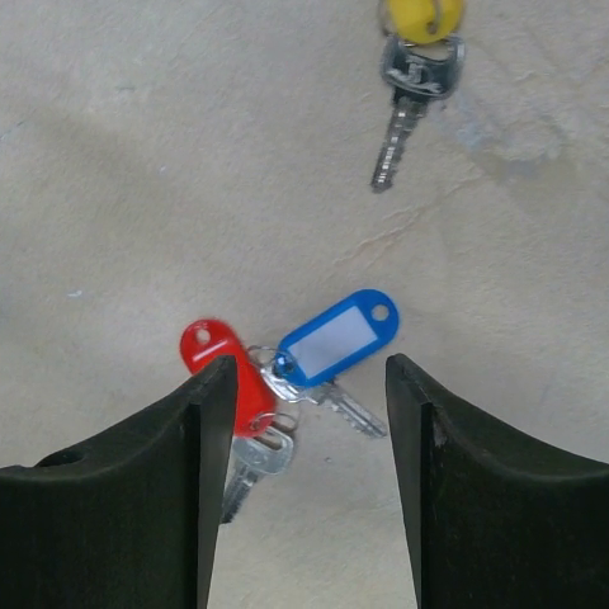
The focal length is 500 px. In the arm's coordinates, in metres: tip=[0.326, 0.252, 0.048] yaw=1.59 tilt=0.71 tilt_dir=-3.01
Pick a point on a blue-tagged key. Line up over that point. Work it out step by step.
Blue-tagged key: pixel (360, 324)
Going straight down, the gripper lands at: (320, 337)
Gap right in the picture ≈ 0.014 m
Gap up in the picture ≈ 0.005 m
Picture right, in the arm's axes = (cos(yaw), sin(yaw)) = (cos(1.59), sin(1.59)) = (-0.019, 1.000)
Picture up, in the arm's axes = (-sin(yaw), cos(yaw)) = (-1.000, -0.019)
Move = gap right · picture right + gap up · picture up = 0.014 · (-0.019, 1.000) + 0.005 · (-1.000, -0.019) = (-0.005, 0.014) m
Target = tip + move = (0.326, 0.252) + (-0.005, 0.014) = (0.321, 0.266) m
Distance to move = √((-0.005)² + 0.014²) = 0.015 m
Lined up before the move (within 0.02 m)? 0.015 < 0.02, so yes
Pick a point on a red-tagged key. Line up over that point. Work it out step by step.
Red-tagged key: pixel (208, 339)
Going straight down, the gripper lands at: (320, 337)
Gap right in the picture ≈ -0.042 m
Gap up in the picture ≈ -0.001 m
Picture right, in the arm's axes = (cos(yaw), sin(yaw)) = (cos(1.59), sin(1.59)) = (-0.019, 1.000)
Picture up, in the arm's axes = (-sin(yaw), cos(yaw)) = (-1.000, -0.019)
Move = gap right · picture right + gap up · picture up = -0.042 · (-0.019, 1.000) + (-0.001) · (-1.000, -0.019) = (0.002, -0.042) m
Target = tip + move = (0.326, 0.252) + (0.002, -0.042) = (0.328, 0.210) m
Distance to move = √(0.002² + (-0.042)²) = 0.042 m
Lined up before the move (within 0.02 m)? 0.042 ≥ 0.02, so no
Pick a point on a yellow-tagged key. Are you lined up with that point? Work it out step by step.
Yellow-tagged key: pixel (423, 22)
Going straight down, the gripper lands at: (320, 337)
Gap right in the picture ≈ 0.033 m
Gap up in the picture ≈ 0.101 m
Picture right, in the arm's axes = (cos(yaw), sin(yaw)) = (cos(1.59), sin(1.59)) = (-0.019, 1.000)
Picture up, in the arm's axes = (-sin(yaw), cos(yaw)) = (-1.000, -0.019)
Move = gap right · picture right + gap up · picture up = 0.033 · (-0.019, 1.000) + 0.101 · (-1.000, -0.019) = (-0.102, 0.031) m
Target = tip + move = (0.326, 0.252) + (-0.102, 0.031) = (0.224, 0.283) m
Distance to move = √((-0.102)² + 0.031²) = 0.107 m
Lined up (within 0.02 m)? 0.107 ≥ 0.02, so no
